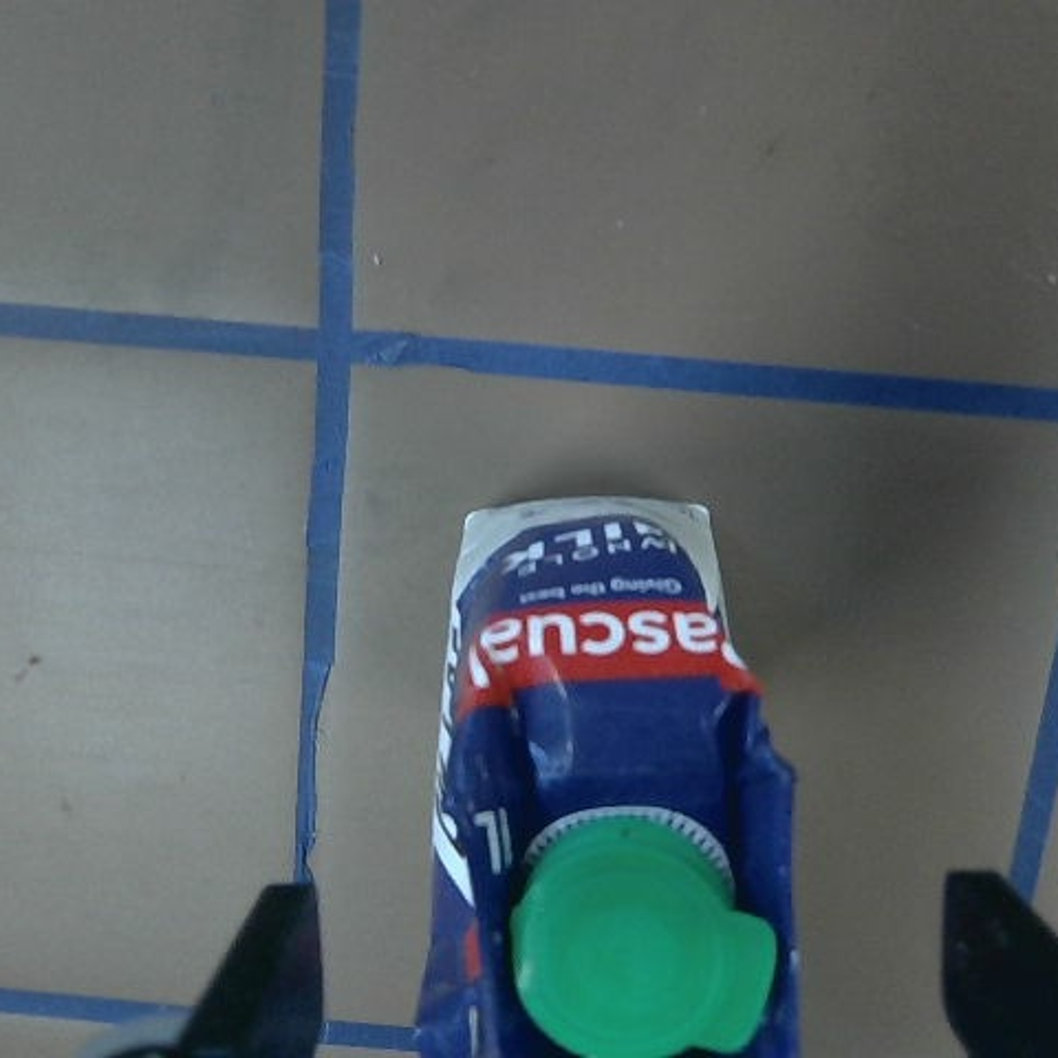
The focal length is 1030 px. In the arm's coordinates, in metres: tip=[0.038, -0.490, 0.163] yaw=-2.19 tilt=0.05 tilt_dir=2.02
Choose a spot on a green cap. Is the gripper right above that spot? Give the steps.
Green cap: pixel (640, 964)
Going straight down, the gripper lands at: (624, 898)
Gap right in the image: about 0.001 m
Gap up in the image: about 0.003 m
Image right, in the arm's axes = (cos(yaw), sin(yaw)) = (cos(-2.19), sin(-2.19)) = (-0.580, -0.814)
Image up, in the arm's axes = (-sin(yaw), cos(yaw)) = (0.814, -0.580)
Move = gap right * image right + gap up * image up = 0.001 * (-0.580, -0.814) + 0.003 * (0.814, -0.580) = (0.002, -0.003) m
Goal = tip + move = (0.038, -0.490) + (0.002, -0.003) = (0.040, -0.493) m
Length of the move = sqrt(0.002^2 + (-0.003)^2) = 0.004 m
Lined up (within 0.02 m)? 0.004 < 0.02, so yes
